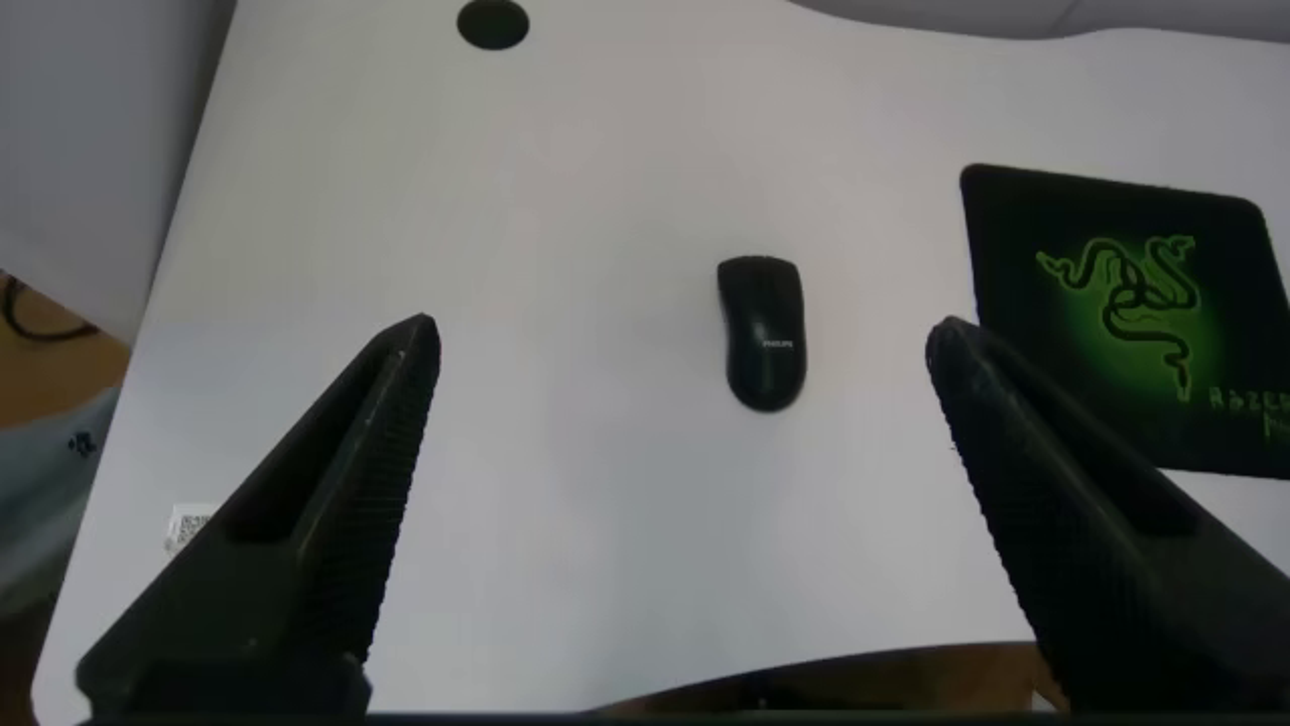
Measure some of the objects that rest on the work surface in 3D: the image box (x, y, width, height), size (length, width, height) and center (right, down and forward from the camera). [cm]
- black computer mouse: [718, 256, 88, 155]; [10.5, 5.4, 3.6]; [7.9, -2.0, 44.8] cm

